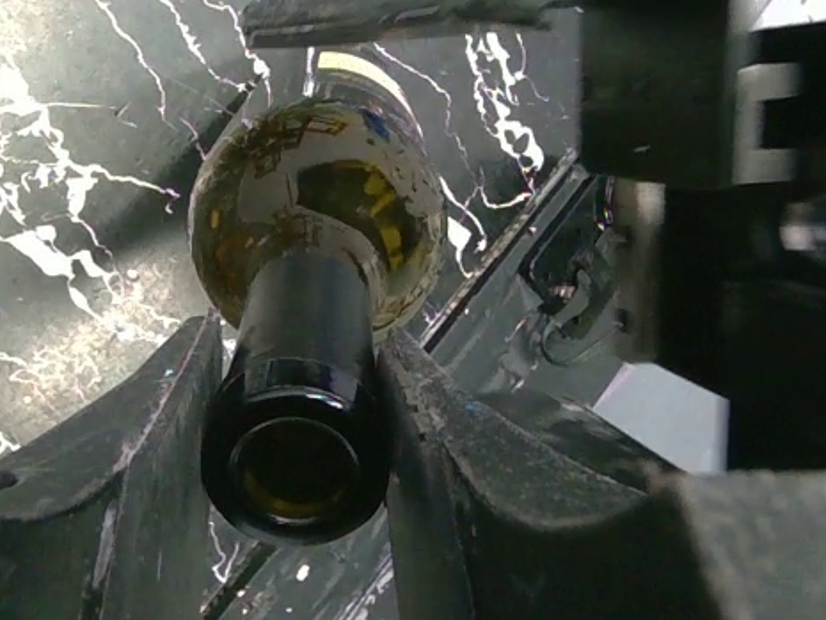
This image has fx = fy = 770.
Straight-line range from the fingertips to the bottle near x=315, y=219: 1.6 inches.
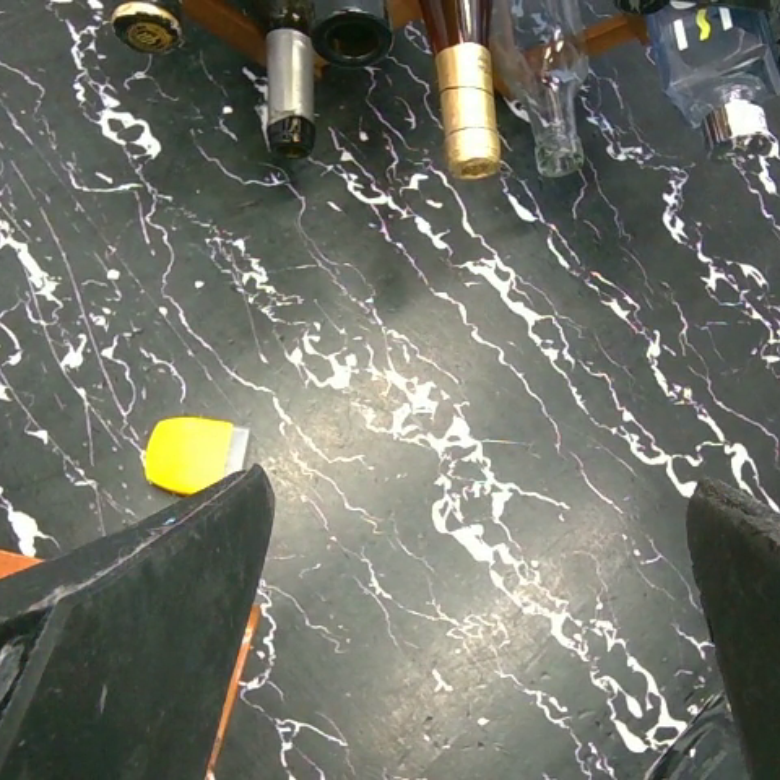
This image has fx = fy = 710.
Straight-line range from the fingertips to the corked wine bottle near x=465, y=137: 9.9 inches.
